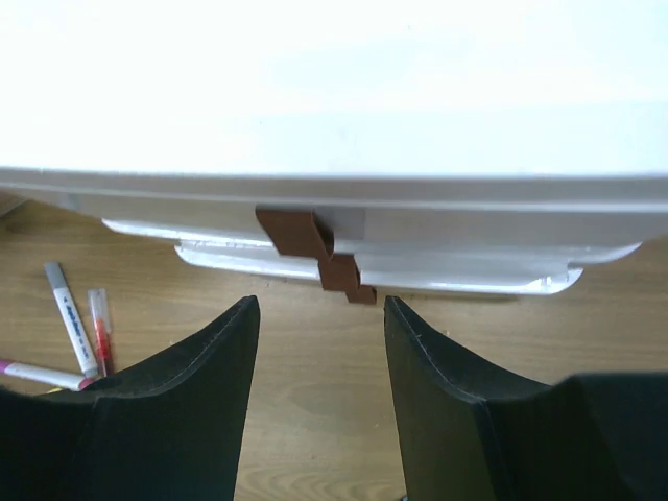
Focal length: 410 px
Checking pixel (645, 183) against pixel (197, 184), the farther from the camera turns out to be pixel (197, 184).
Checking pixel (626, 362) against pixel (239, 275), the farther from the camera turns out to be pixel (239, 275).
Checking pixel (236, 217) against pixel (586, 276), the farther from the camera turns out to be pixel (586, 276).
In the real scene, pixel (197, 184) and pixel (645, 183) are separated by 11 cm, point to point.
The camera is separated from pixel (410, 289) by 33 cm.
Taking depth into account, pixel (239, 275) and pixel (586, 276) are 28 cm apart.
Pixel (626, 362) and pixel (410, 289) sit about 16 cm from each other.
